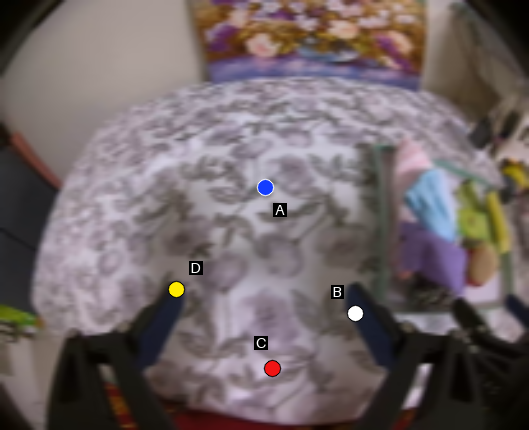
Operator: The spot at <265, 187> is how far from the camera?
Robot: 0.275 m.
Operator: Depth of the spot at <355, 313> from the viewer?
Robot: Estimated at 0.097 m.
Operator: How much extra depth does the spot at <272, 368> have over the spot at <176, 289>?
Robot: The spot at <272, 368> is 0.081 m farther back.
